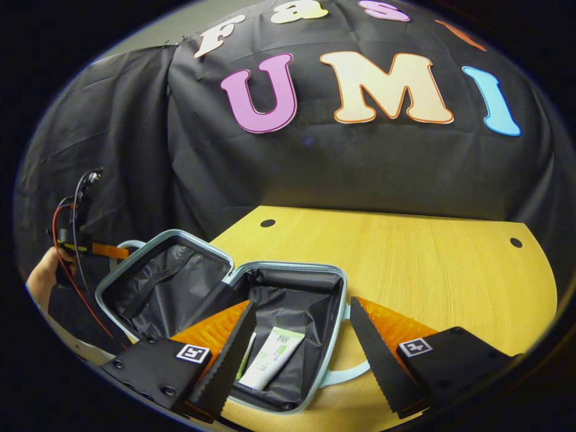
Find the difference in distance from the camera, the spot at pixel (219,124) versus the spot at pixel (323,250). Report lengths in cm. Leave out the unit.
16.1
how far the spot at pixel (219,124) from the spot at pixel (394,305)
Report lengths in cm. Leave out the unit.
82.6
From the camera, how far is the spot at pixel (314,207) (cm)? Leave out the unit.
68.0
